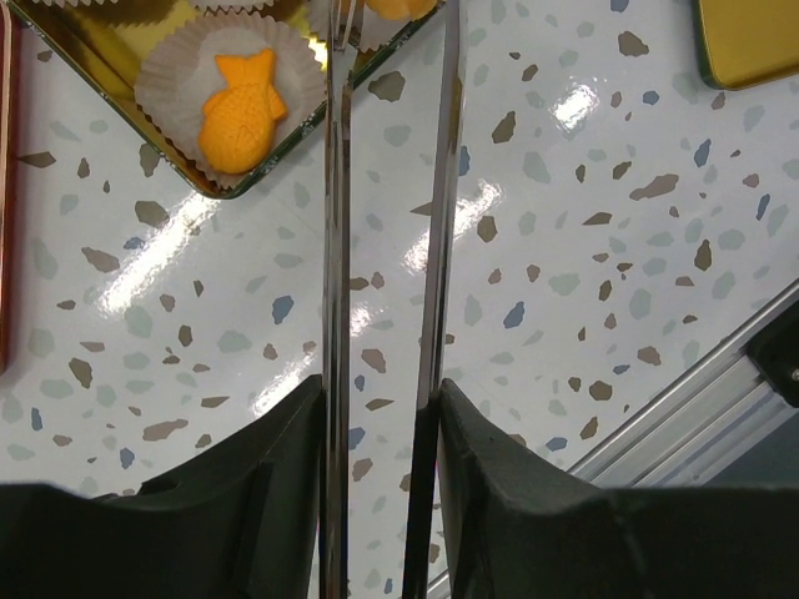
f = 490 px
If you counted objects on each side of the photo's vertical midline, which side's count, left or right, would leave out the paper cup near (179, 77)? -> right
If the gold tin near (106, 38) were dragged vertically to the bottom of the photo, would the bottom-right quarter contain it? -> no
